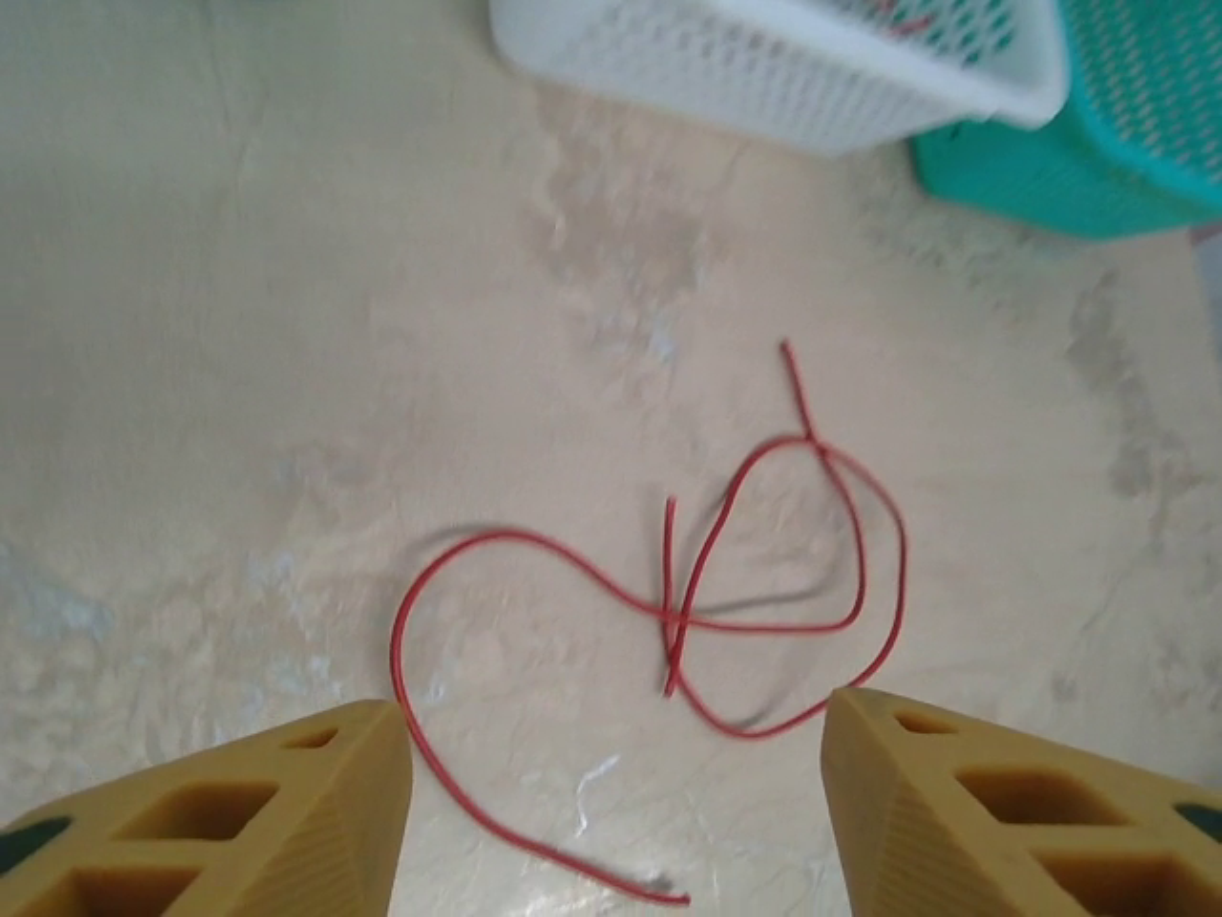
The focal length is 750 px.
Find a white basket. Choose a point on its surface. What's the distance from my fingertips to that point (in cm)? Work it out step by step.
Where the fingertips would meet: at (609, 725), depth ≈ 9.4 cm
White basket: at (669, 48), depth ≈ 26.8 cm
Forward = object depth − fingertip depth = 26.8 − 9.4 = 17.4 cm
Right of the fingertips ≈ 2.3 cm
Down from the fingertips ≈ -18.1 cm
Total distance = √(forward² + right² + down²) = √(17.4² + 2.3² + (-18.1)²) = 25.2 cm
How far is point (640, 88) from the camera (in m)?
0.307
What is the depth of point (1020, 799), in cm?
7.1
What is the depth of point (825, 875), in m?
0.304
